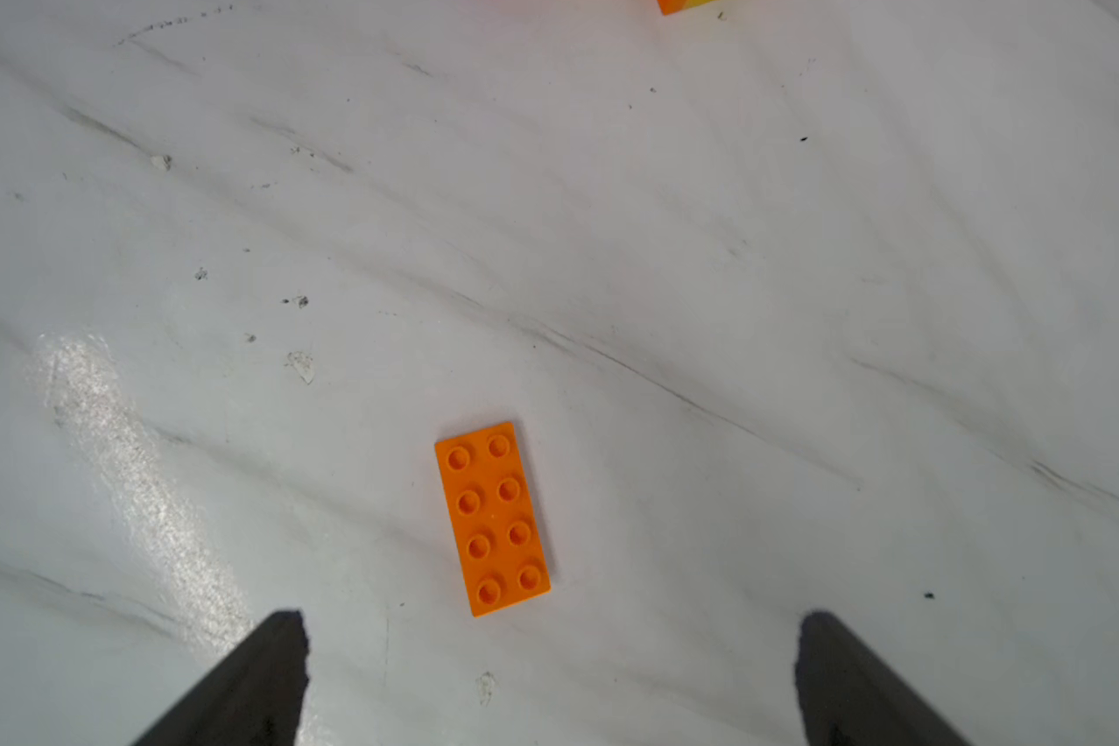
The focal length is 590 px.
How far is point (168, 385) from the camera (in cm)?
22.5
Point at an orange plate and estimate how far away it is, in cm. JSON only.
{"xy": [491, 506], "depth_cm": 23.2}
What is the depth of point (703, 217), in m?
0.271
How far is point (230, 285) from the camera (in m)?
0.233
